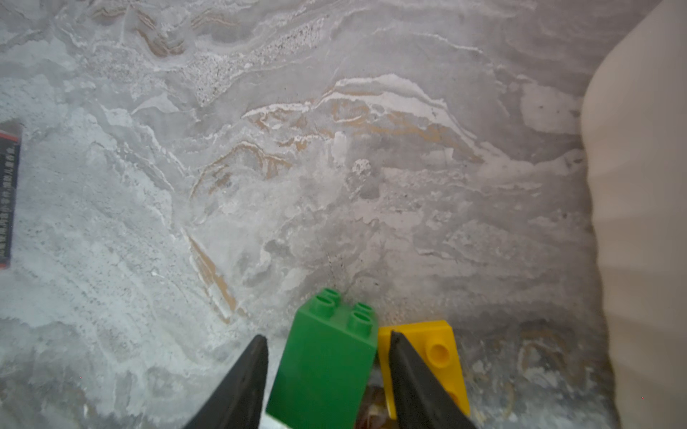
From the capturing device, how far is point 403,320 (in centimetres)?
11.1

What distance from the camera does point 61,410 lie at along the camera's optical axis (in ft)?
0.491

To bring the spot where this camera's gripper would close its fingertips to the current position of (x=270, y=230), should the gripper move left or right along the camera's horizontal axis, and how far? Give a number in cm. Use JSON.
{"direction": "left", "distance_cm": 3.0}

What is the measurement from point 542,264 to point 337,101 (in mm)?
119

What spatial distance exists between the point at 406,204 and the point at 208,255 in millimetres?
112

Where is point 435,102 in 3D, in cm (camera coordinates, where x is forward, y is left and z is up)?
(11.9, -5.4, 5.0)

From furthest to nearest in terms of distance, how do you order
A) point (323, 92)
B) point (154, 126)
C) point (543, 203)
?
point (154, 126) → point (323, 92) → point (543, 203)

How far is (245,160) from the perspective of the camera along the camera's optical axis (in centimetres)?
13.9

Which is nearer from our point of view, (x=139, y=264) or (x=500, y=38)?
(x=500, y=38)

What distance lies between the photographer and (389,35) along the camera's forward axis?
0.420 feet

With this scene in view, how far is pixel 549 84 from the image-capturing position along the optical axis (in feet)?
0.356

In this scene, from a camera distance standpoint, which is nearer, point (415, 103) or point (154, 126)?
point (415, 103)

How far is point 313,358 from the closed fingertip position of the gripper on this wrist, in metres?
0.008

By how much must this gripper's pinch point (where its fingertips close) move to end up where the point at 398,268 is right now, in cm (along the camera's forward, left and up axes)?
(2.0, -3.5, 2.4)

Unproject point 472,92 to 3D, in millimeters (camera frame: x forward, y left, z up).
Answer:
(115, -70, 53)

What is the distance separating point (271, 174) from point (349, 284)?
0.230ft

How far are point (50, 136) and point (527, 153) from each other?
307 millimetres

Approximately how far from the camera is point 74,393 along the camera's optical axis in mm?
149

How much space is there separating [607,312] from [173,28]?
0.268 metres

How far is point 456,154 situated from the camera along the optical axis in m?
0.114

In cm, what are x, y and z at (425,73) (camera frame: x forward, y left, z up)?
(12.1, -5.0, 6.5)

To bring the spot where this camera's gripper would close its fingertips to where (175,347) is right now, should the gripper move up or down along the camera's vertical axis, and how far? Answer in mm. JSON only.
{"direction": "down", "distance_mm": 23}

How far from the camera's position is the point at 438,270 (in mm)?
110

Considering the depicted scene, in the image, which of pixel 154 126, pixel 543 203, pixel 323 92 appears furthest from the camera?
pixel 154 126

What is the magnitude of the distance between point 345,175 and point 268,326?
0.084 meters

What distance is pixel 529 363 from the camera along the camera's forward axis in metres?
0.099
